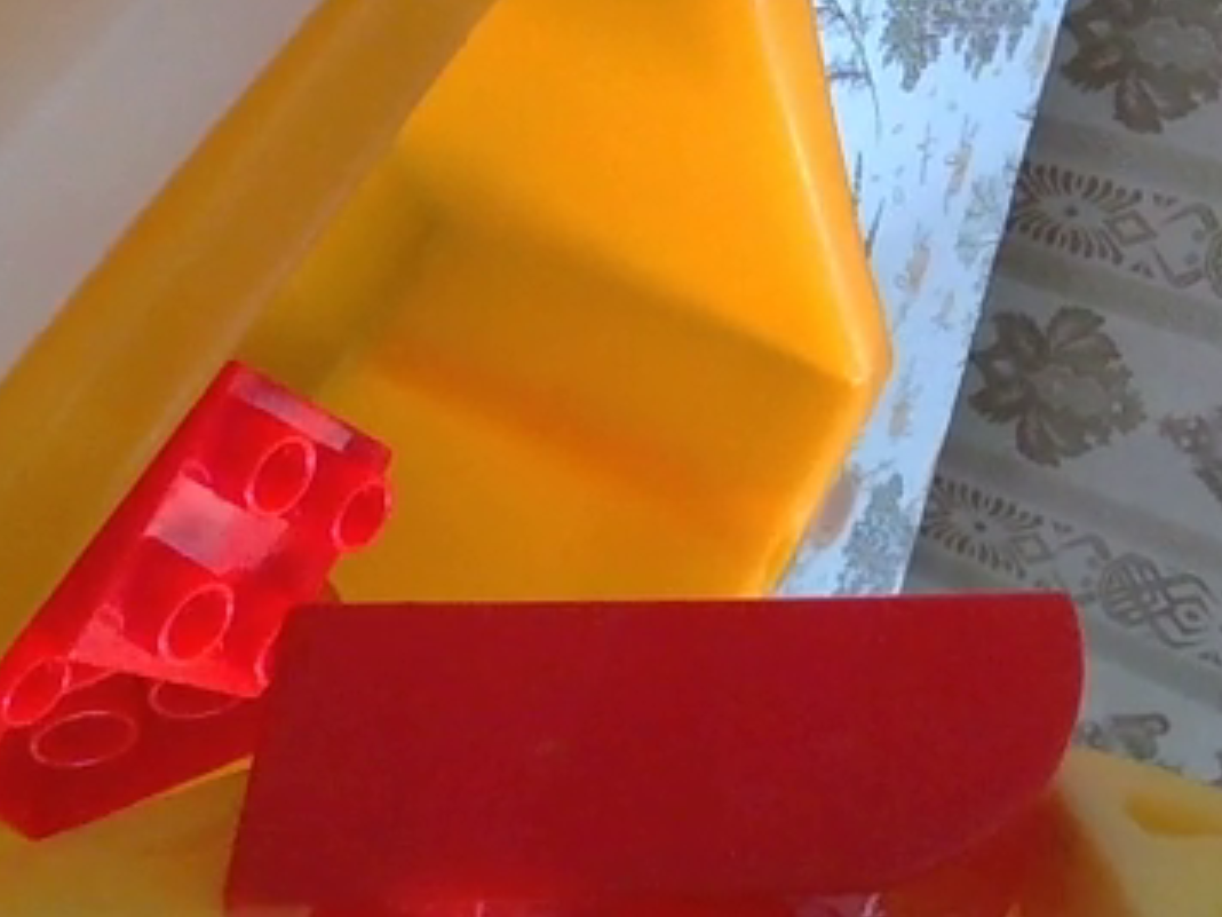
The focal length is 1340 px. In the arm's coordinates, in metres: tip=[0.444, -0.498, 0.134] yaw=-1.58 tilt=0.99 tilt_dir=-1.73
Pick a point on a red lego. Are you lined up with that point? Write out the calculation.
Red lego: at (231, 534)
Where the gripper would land, going straight down: (668, 817)
Error right in the image ≈ 0.010 m (measured parallel to the ground, though from here the point appears left of the landing spot)
Error up in the image ≈ -0.009 m (measured parallel to the ground, though from here the point appears above the landing spot)
Image right, in the arm's axes = (cos(yaw), sin(yaw)) = (cos(-1.58), sin(-1.58)) = (-0.009, -1.000)
Image up, in the arm's axes = (-sin(yaw), cos(yaw)) = (1.000, -0.009)
Move = error right × image right + error up × image up = 0.010 × (-0.009, -1.000) + (-0.009) × (1.000, -0.009) = (-0.009, -0.010) m
Target = tip + move = (0.444, -0.498) + (-0.009, -0.010) = (0.435, -0.508) m
Distance to move = √((-0.009)² + (-0.010)²) = 0.013 m
Lined up (within 0.02 m)? 0.013 < 0.02, so yes
